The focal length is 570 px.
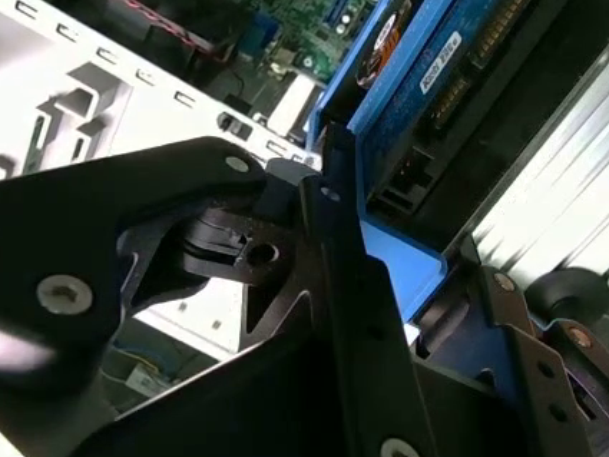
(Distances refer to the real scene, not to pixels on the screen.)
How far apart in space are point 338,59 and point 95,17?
0.625 feet

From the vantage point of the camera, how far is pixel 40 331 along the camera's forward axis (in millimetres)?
64

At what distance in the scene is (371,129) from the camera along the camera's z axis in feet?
0.497

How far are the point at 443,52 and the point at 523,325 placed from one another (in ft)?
0.213

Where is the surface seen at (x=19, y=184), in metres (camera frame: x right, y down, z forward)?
(-0.039, -0.006, 0.081)

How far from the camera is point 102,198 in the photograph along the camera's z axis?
86 mm

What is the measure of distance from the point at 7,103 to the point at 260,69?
0.260 m

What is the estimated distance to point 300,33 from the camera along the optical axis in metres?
0.428

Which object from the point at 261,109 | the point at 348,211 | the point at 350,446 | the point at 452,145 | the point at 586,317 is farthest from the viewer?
the point at 586,317

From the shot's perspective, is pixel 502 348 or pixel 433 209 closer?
pixel 502 348

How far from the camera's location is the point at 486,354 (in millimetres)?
103

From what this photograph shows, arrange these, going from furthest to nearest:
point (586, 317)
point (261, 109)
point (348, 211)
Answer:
point (586, 317) → point (261, 109) → point (348, 211)

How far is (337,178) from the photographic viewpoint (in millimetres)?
125

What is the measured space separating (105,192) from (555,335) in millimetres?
93

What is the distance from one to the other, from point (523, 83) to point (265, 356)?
87mm

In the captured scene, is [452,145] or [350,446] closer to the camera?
[350,446]

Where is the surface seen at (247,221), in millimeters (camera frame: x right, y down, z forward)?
(-11, -1, 106)

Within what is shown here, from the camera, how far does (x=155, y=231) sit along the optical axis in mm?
93

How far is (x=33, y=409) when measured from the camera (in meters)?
0.067

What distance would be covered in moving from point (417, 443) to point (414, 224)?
78 millimetres

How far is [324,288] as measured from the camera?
88mm

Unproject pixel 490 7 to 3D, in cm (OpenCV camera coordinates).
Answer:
(4.1, -4.8, 12.1)

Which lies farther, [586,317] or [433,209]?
[586,317]
